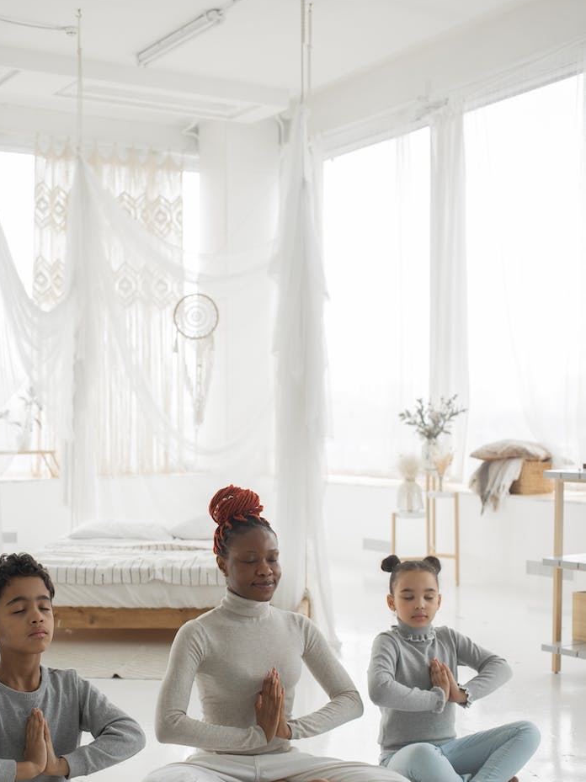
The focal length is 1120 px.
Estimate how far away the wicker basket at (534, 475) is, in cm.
634.0
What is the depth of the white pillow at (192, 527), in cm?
566.4
